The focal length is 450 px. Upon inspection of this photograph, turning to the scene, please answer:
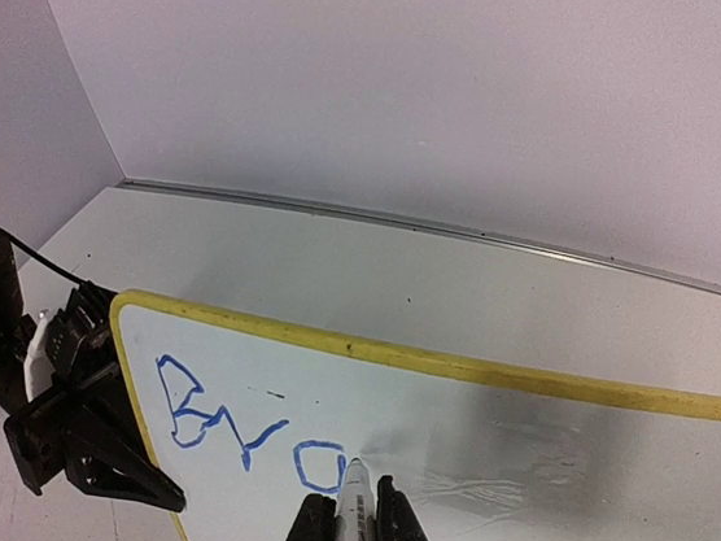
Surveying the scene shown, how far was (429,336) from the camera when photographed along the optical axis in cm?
39.9

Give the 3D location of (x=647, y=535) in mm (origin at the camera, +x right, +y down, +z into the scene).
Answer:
(104, 93, 117)

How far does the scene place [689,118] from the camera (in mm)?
308

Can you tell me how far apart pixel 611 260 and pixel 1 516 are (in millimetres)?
703

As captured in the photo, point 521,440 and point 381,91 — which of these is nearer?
point 521,440

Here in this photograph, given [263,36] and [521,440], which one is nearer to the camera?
[521,440]

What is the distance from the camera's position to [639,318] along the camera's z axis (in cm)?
37.2

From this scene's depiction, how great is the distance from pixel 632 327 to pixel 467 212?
225 mm

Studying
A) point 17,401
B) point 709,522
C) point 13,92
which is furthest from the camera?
point 13,92

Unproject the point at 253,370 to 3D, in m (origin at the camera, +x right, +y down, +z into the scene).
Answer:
(-0.040, 0.037, 0.162)

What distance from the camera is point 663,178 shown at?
0.358 m

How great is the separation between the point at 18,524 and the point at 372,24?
60.3 cm

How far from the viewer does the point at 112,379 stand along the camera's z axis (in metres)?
0.242

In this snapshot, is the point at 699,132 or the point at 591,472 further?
the point at 699,132

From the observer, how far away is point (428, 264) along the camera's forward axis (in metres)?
0.465

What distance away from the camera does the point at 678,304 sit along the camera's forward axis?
0.374 m

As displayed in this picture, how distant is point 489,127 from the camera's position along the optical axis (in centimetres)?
41.8

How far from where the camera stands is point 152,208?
65.5 cm

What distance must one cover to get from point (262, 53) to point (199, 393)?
42.8 centimetres

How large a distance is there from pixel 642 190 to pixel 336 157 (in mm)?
351

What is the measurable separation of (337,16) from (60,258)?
0.551 meters

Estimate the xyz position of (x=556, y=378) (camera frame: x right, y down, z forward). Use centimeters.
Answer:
(5.7, 3.1, 11.9)

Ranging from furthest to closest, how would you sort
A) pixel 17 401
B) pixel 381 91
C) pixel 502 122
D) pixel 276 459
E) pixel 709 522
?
pixel 381 91 → pixel 502 122 → pixel 17 401 → pixel 276 459 → pixel 709 522
